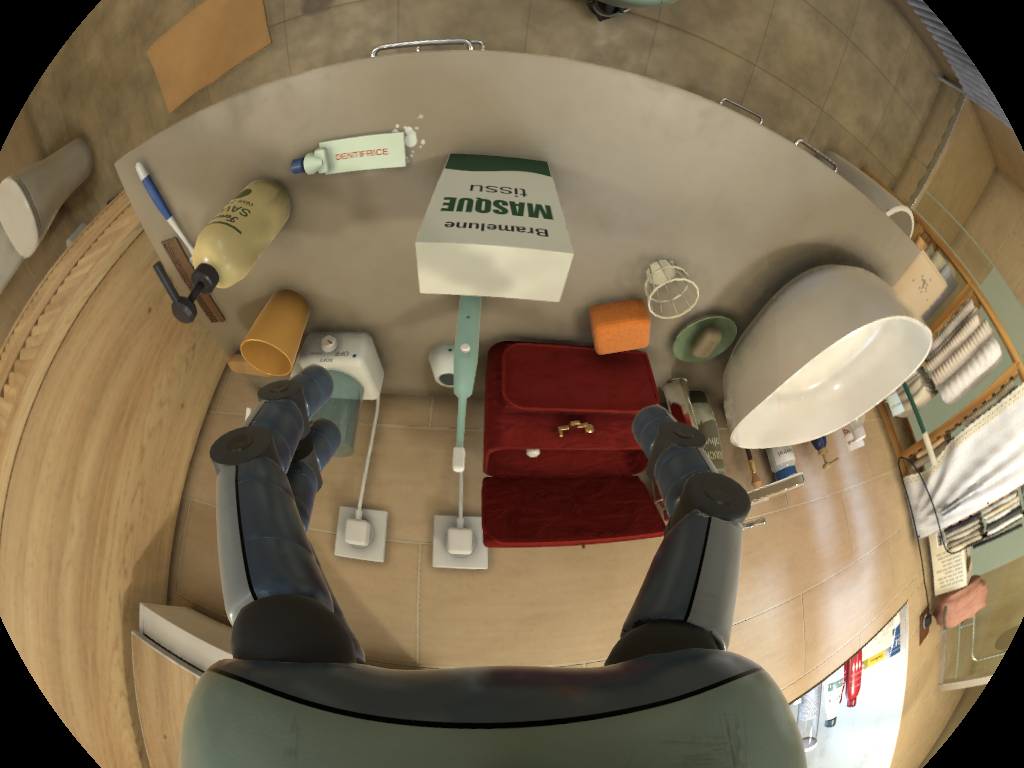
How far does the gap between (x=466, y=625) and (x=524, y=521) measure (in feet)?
0.642

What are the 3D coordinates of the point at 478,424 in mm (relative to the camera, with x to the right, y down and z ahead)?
(-59, 71, 592)

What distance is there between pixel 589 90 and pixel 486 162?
0.366 ft

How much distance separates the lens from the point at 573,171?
0.272 m

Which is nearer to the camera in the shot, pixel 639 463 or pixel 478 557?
pixel 478 557

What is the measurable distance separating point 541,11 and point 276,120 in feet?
2.601

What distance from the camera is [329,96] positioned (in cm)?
18.8

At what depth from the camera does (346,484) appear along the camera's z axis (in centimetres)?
50.6

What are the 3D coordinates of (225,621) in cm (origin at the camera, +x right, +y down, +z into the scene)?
(-49.5, 41.0, 32.9)

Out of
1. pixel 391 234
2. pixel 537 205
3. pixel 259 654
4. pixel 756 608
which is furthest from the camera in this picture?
pixel 756 608

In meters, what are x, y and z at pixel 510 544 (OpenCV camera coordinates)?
(-0.002, 0.197, 0.384)

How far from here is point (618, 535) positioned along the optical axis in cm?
40.1

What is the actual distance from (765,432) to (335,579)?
808mm

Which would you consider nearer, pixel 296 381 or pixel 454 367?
pixel 296 381

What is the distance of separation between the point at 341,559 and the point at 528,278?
502 mm

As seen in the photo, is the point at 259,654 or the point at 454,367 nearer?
the point at 259,654

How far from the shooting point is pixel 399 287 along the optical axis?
0.392m

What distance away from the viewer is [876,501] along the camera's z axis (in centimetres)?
53.6

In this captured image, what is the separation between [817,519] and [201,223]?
1.241 meters

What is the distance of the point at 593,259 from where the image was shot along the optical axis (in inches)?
14.28

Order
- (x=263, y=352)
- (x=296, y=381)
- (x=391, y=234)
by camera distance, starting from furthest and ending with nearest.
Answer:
(x=263, y=352)
(x=391, y=234)
(x=296, y=381)

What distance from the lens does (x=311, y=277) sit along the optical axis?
364 mm

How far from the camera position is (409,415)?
0.588m
